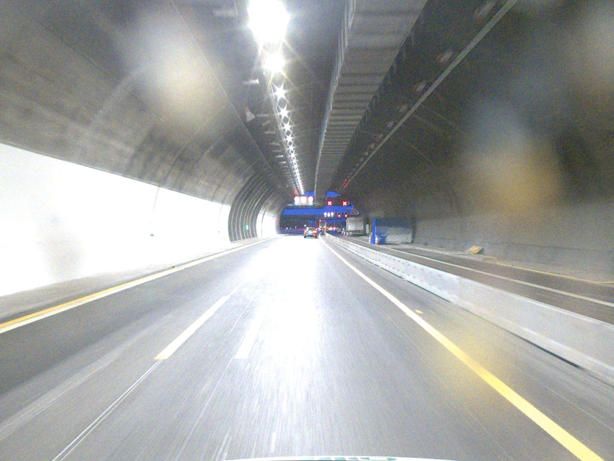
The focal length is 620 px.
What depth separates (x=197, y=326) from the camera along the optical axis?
9552 mm

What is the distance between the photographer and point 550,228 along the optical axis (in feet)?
85.9

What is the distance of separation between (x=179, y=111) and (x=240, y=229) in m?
39.3

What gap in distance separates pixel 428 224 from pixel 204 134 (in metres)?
29.5

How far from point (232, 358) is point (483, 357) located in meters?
2.96

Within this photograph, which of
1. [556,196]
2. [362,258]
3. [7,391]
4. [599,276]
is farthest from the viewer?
[362,258]

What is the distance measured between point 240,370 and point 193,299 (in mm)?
6511

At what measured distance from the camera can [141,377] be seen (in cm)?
635

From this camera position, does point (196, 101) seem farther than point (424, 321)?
Yes

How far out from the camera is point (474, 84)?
24.5m

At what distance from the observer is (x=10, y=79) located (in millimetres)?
11665

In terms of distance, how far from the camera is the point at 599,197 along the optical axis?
21.8m

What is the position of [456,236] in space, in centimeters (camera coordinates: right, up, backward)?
(1020, -41, -4201)

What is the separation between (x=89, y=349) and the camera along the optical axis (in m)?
7.83

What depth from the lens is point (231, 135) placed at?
32.2m

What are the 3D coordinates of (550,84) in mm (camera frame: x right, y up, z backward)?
(7984, 4561, -20183)

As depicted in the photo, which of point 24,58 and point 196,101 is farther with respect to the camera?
point 196,101

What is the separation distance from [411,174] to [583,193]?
89.3 feet

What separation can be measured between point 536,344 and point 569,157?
1678 cm

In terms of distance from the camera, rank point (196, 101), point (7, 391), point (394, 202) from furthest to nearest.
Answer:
point (394, 202), point (196, 101), point (7, 391)

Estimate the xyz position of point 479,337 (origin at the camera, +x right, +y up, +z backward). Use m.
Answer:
(2.45, -1.44, -8.76)

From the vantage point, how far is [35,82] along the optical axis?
12534 mm

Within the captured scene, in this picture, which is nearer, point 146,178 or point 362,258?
point 146,178
